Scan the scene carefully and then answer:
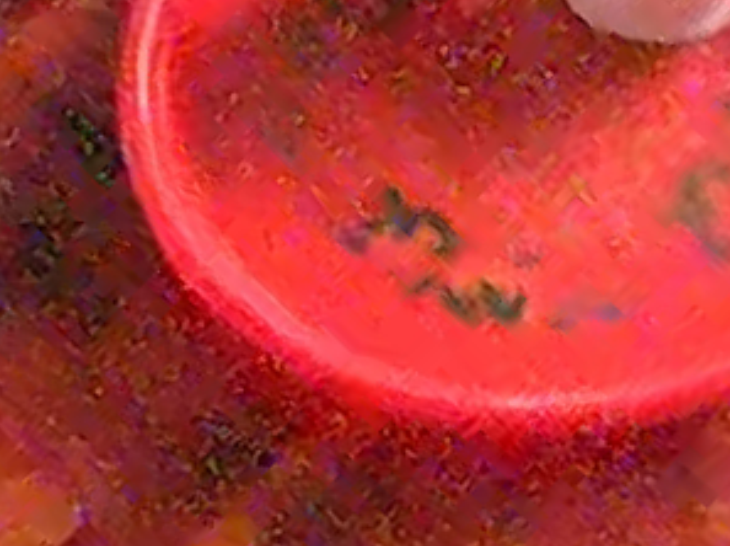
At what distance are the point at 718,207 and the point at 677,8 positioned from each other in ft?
0.234

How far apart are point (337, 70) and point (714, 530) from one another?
0.194m

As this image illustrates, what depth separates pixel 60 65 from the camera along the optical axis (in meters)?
0.489

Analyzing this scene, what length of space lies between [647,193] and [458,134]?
0.066 metres

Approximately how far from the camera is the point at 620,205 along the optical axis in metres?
0.448

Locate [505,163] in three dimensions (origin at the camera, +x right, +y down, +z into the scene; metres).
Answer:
(0.046, -0.036, 0.458)

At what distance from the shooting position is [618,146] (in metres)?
0.456

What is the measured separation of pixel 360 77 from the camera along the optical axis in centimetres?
46.7

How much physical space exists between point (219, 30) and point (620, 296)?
160mm

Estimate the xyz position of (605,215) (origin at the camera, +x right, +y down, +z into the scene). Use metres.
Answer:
(0.078, -0.019, 0.446)

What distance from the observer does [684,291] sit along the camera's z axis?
0.424 metres

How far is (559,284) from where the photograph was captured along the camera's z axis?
436mm

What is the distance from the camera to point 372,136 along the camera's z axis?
1.510ft

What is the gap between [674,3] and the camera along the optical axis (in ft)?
1.504

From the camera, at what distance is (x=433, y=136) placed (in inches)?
18.18

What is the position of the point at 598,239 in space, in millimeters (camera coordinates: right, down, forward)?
(75, -11, 442)
